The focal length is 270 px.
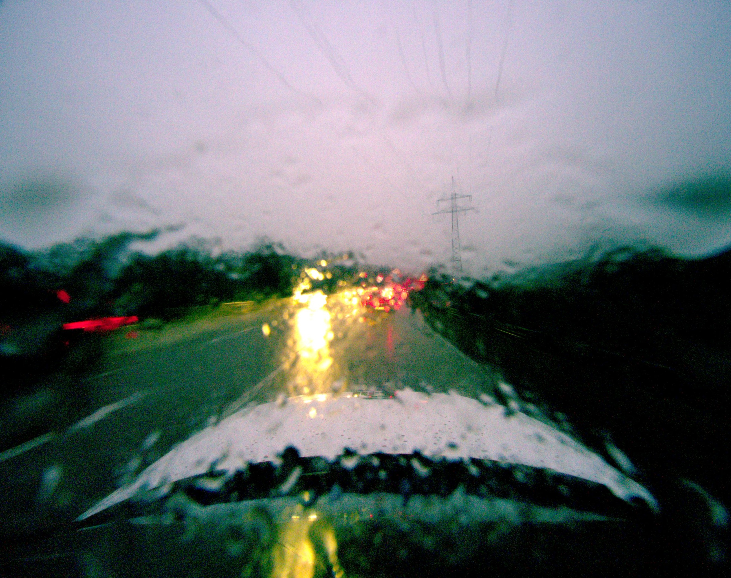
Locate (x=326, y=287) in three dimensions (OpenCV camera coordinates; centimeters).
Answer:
(-756, 6, 4642)

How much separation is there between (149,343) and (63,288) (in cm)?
493

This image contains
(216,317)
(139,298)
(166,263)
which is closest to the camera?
(139,298)

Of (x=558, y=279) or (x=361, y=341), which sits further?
(x=558, y=279)

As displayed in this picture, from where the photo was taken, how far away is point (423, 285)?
66.1 ft

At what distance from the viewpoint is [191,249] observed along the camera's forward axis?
3419 centimetres

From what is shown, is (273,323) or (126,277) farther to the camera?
(126,277)

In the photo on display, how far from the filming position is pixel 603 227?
9674mm

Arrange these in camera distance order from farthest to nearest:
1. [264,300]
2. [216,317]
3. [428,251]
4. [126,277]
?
[126,277], [264,300], [428,251], [216,317]

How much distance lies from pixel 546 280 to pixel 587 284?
11.4 feet

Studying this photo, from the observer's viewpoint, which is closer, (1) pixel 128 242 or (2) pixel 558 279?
(2) pixel 558 279

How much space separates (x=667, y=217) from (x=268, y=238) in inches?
1431

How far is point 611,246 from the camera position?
9273 mm

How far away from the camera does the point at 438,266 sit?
1991cm

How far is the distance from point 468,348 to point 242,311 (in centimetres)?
1612

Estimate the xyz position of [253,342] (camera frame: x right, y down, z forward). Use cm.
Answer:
(-328, 151, 766)

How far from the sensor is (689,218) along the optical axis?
333 inches

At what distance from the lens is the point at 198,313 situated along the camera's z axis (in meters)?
16.3

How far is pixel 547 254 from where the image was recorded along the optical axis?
1128 centimetres

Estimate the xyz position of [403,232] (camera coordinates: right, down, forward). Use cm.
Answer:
(239, -397, 2001)

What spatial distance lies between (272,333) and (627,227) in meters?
12.5

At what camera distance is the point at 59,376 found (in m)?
5.04

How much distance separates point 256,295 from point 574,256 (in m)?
21.5
